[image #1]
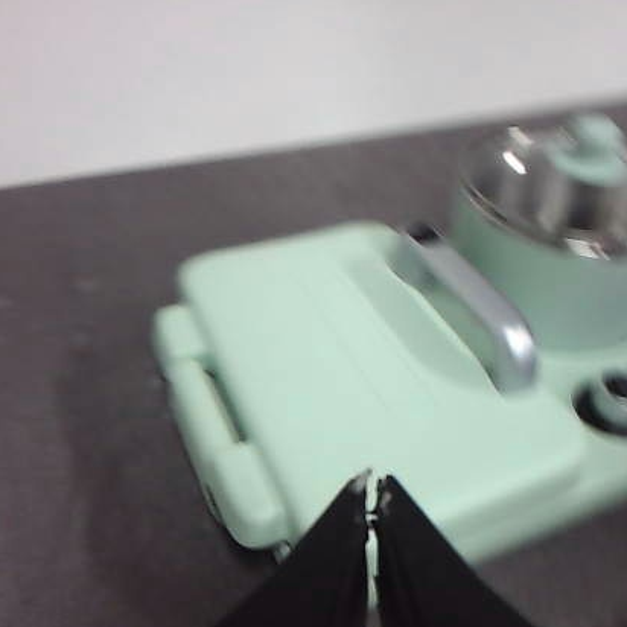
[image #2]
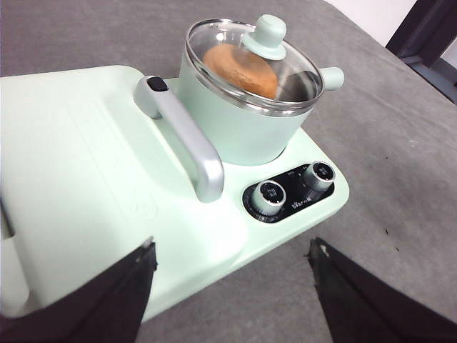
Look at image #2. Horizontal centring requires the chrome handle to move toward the right.
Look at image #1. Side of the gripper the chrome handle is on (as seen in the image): right
